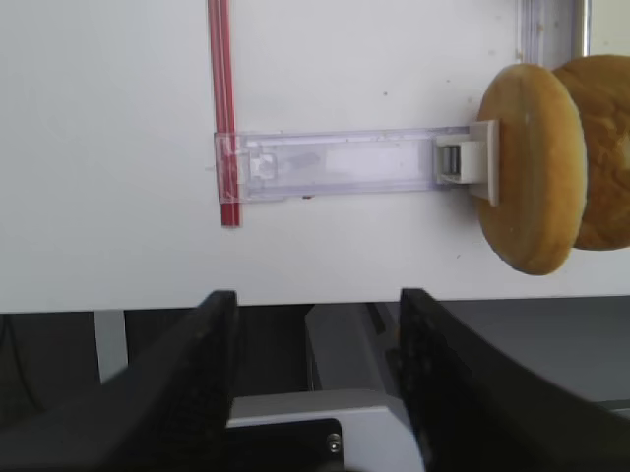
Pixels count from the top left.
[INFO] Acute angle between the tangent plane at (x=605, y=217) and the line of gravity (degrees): 30
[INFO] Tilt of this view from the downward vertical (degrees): 12
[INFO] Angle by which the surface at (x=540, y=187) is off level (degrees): 86
